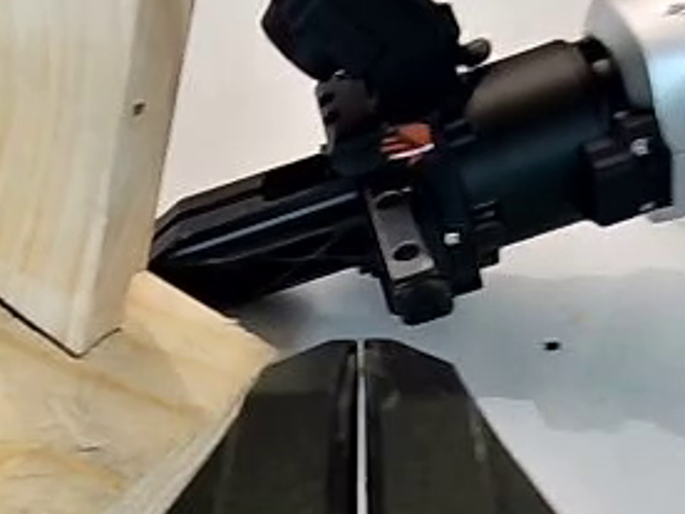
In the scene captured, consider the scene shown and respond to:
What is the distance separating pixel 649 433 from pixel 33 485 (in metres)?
0.162

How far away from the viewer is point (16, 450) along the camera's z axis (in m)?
0.165

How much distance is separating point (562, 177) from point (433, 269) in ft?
0.138

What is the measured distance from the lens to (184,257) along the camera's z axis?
0.699ft

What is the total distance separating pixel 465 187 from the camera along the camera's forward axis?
0.196 metres

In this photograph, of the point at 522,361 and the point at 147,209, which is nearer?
the point at 147,209

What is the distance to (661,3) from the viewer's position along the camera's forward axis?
0.190 metres

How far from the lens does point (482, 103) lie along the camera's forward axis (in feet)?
0.646

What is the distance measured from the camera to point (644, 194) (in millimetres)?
197

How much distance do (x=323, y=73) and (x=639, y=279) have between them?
0.460 feet

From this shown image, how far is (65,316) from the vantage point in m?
0.181

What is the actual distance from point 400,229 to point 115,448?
8.7 centimetres

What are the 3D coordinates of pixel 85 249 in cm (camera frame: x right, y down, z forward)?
(-5.7, -0.1, 16.8)

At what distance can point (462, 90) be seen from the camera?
0.198 metres

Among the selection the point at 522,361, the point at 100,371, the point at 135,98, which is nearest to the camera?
the point at 135,98

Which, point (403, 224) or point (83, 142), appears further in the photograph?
point (403, 224)

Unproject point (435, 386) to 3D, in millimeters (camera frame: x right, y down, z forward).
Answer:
(10, 13, 76)

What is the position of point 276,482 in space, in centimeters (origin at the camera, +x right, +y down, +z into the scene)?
(-0.6, 2.0, 6.6)

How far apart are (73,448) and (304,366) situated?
0.105 m

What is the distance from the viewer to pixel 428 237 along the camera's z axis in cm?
19.5

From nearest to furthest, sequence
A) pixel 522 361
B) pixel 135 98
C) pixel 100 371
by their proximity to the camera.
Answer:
pixel 135 98 < pixel 100 371 < pixel 522 361
